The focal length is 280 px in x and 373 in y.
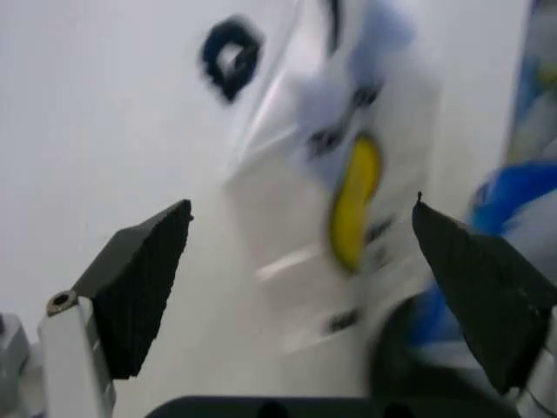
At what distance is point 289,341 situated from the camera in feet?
1.28

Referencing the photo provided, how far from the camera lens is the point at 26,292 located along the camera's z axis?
0.22m

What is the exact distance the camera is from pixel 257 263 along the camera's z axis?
0.33 meters

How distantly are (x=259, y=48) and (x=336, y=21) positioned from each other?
3.09 inches

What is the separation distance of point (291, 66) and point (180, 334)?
0.24 metres

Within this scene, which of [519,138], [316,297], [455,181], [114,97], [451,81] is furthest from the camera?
[519,138]

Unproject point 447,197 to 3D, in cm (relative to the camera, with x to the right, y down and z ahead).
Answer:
(32.8, -2.2, 54.4)

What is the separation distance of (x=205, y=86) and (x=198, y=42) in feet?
0.09

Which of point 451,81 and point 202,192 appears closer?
point 202,192

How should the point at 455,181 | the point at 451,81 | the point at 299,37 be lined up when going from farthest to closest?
the point at 455,181, the point at 451,81, the point at 299,37

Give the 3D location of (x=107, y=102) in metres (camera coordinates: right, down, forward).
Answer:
(-0.131, -0.064, 0.215)

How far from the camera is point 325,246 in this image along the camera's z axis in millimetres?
305

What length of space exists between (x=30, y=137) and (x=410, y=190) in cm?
44.2

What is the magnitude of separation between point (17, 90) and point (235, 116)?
0.522 ft

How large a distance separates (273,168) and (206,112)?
7.6 centimetres

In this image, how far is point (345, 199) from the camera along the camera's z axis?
304 millimetres

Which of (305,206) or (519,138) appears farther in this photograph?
(519,138)

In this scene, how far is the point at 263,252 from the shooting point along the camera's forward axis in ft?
1.07

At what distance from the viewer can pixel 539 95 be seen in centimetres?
65.1

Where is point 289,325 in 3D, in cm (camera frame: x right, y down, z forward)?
(1.5, 10.9, 36.5)

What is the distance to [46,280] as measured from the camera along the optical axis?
8.80 inches

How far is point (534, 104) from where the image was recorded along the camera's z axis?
0.66 metres

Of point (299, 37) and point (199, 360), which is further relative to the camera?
point (199, 360)
